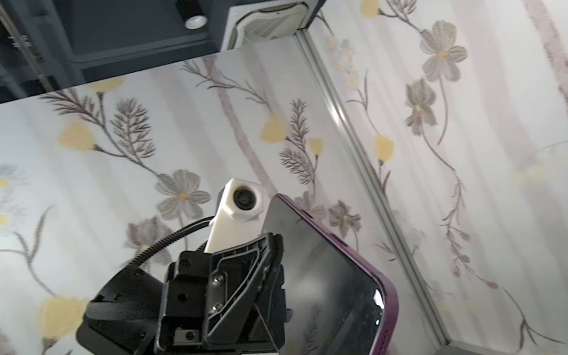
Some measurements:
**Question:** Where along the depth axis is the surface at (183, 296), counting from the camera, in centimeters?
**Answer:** 26.5 centimeters

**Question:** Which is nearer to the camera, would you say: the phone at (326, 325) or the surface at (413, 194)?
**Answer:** the phone at (326, 325)

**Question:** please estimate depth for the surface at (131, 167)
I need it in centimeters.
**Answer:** 77.1 centimeters

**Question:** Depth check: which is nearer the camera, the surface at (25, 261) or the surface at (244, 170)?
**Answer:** the surface at (25, 261)

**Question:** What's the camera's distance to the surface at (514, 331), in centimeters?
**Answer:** 65.5 centimeters

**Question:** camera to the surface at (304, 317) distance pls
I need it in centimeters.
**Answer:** 16.8 centimeters

